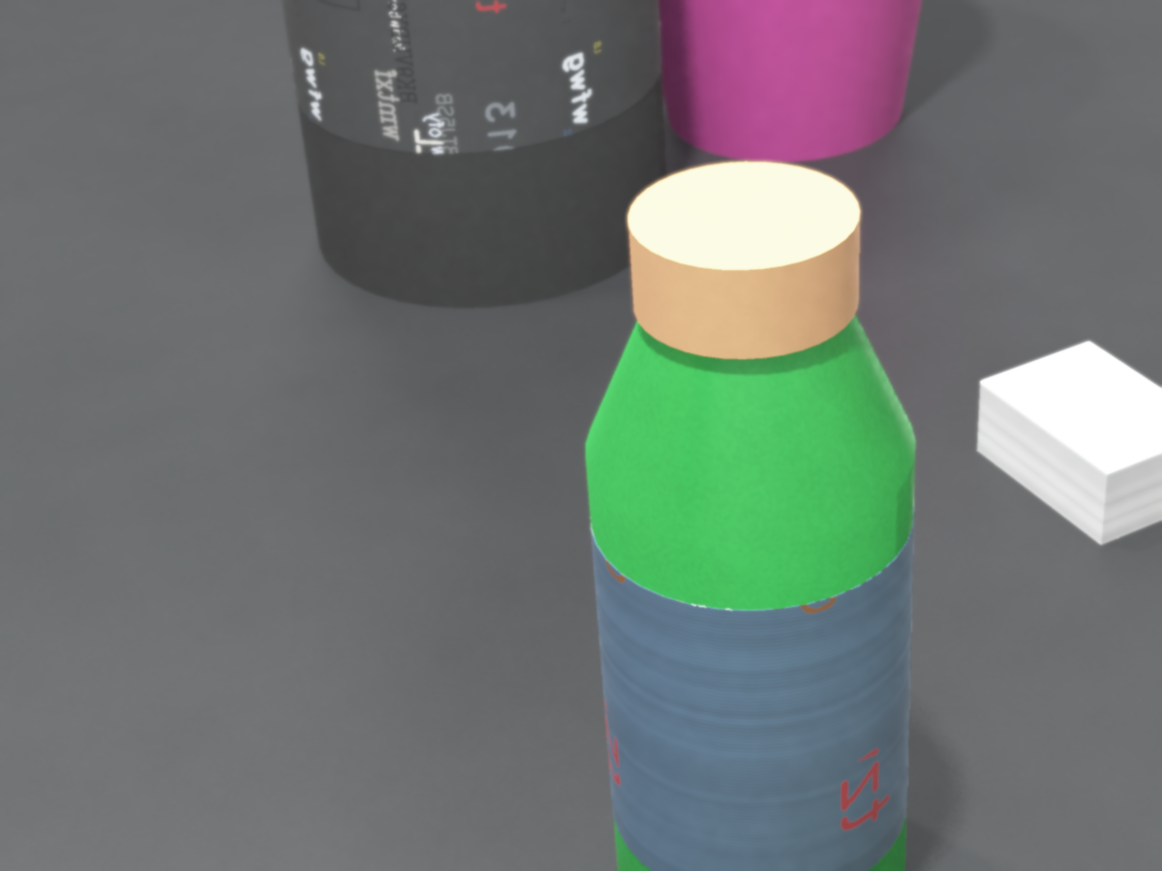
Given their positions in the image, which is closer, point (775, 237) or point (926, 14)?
point (775, 237)

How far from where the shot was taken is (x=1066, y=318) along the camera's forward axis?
0.476 m

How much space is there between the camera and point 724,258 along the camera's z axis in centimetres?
26.7

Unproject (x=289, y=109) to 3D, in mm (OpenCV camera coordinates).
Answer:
(-82, -92, 599)

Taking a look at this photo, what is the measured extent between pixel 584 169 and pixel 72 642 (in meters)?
0.163

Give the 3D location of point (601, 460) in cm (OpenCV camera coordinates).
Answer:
(0.3, 0.3, 29.0)

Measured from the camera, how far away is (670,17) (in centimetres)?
54.0

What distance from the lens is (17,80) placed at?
629 mm

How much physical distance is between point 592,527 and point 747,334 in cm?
4.5

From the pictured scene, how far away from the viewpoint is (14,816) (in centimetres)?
36.3

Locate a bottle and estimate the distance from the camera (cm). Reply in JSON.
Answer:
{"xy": [752, 538], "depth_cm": 27.8}

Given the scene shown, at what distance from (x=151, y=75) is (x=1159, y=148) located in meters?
0.288

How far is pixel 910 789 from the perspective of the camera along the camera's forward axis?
354mm

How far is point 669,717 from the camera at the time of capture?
300 mm

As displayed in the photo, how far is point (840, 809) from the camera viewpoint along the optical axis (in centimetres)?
30.7

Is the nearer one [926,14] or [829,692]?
[829,692]

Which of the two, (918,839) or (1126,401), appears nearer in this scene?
(918,839)

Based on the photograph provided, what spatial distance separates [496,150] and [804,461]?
0.216 m
